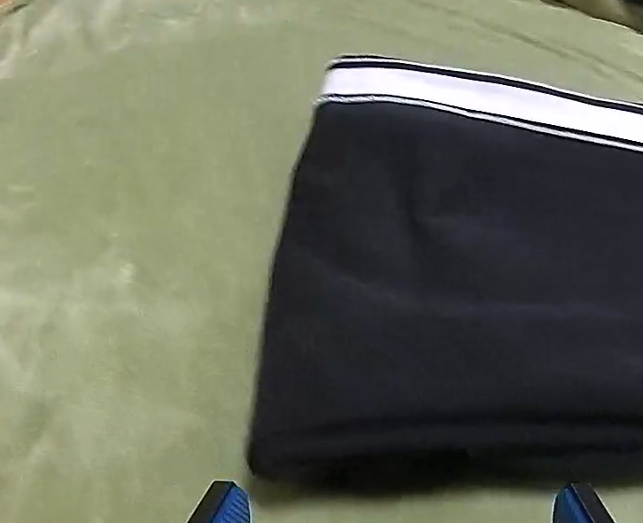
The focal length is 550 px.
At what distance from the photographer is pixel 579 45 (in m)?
0.577

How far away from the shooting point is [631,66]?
0.556 metres

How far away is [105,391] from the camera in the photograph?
8.66 inches

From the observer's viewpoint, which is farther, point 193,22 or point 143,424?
point 193,22

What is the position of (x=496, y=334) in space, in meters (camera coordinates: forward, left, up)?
(0.189, -0.063, -0.026)

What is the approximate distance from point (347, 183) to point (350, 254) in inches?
2.14

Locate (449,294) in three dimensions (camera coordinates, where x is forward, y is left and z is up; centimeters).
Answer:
(22.4, -5.3, -1.4)

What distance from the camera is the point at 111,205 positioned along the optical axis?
320 millimetres

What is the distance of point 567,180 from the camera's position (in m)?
0.284

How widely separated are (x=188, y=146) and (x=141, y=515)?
0.254 meters

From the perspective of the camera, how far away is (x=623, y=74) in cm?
52.7

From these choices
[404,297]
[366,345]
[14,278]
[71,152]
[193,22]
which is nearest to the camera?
[366,345]

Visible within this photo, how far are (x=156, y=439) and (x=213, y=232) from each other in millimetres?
127

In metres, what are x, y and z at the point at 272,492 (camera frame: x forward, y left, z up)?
(0.189, 0.020, -0.084)

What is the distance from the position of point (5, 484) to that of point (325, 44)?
46.0 cm

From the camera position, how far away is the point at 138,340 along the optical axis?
241 mm

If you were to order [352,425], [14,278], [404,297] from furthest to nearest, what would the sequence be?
[14,278] > [404,297] > [352,425]

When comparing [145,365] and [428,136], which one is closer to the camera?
[145,365]

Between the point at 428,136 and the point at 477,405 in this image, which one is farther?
the point at 428,136

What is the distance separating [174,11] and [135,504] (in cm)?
58.9

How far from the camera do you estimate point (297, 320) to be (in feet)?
0.694

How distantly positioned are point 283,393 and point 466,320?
72 millimetres

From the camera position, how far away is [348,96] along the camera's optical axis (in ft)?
1.117
